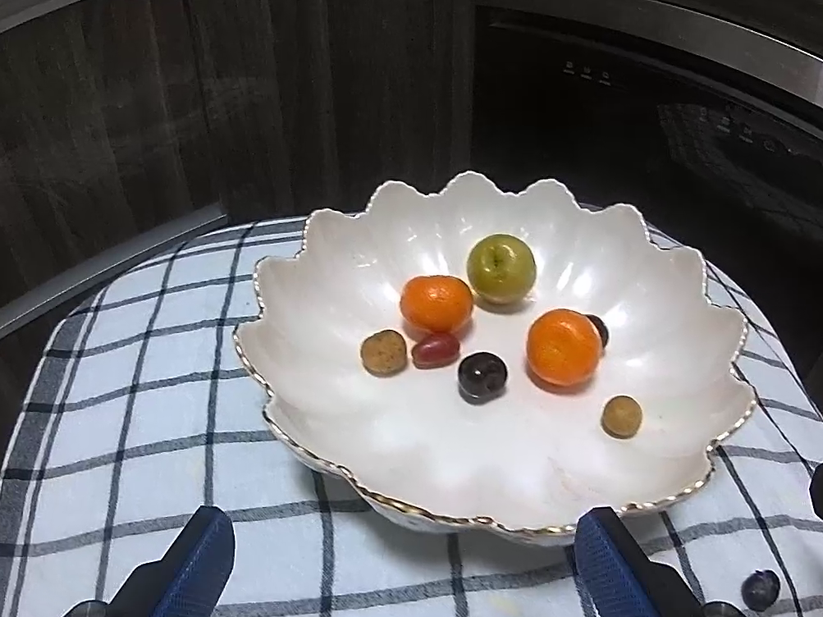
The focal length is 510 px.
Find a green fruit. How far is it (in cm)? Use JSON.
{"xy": [500, 267], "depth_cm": 32.1}
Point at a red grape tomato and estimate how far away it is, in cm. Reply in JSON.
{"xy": [434, 349], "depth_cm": 30.4}
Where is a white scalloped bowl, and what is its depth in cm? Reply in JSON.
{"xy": [656, 312], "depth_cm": 30.5}
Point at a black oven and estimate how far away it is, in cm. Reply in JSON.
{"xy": [697, 166], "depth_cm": 46.9}
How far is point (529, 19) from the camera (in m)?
0.528
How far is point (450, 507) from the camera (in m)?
0.237
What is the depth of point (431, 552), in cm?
23.5
